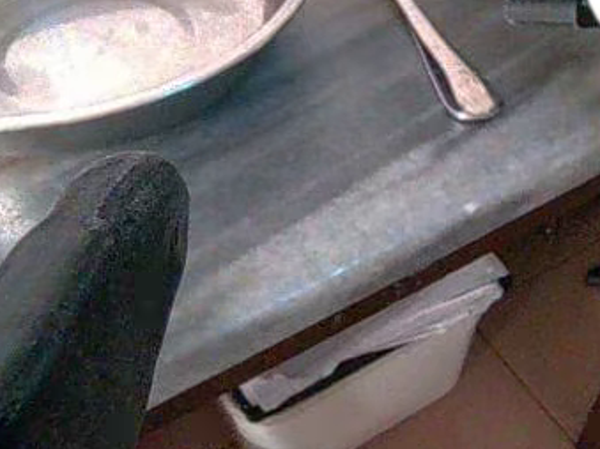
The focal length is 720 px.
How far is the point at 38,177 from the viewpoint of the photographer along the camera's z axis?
0.218 meters

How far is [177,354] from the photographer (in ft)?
0.591

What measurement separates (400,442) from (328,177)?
75.5cm

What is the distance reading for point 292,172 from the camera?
0.697 ft

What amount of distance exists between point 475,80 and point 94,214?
174 mm

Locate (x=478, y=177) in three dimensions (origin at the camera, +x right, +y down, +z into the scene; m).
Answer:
(0.052, -0.014, 0.206)

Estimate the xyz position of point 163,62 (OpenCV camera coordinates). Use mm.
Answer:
(-48, -57, 254)

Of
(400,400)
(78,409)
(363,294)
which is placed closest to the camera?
(78,409)

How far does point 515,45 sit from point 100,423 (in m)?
0.208

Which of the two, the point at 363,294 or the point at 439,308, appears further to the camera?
the point at 439,308

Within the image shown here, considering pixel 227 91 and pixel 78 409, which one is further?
pixel 227 91

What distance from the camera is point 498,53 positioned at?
0.239 meters

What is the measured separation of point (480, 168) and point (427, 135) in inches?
0.81

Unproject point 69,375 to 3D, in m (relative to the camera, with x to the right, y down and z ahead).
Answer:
(-0.021, 0.014, 0.069)

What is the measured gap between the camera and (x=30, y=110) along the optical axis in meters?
0.241

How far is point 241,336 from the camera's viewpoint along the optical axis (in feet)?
0.610

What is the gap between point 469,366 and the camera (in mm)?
951

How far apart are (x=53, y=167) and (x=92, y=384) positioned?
158 millimetres

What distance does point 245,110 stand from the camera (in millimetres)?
232

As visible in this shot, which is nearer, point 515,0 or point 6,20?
point 515,0

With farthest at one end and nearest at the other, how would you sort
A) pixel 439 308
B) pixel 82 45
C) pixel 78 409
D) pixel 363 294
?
pixel 439 308
pixel 82 45
pixel 363 294
pixel 78 409

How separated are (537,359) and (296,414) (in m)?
0.381

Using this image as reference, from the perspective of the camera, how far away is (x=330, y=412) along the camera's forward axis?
0.785 meters
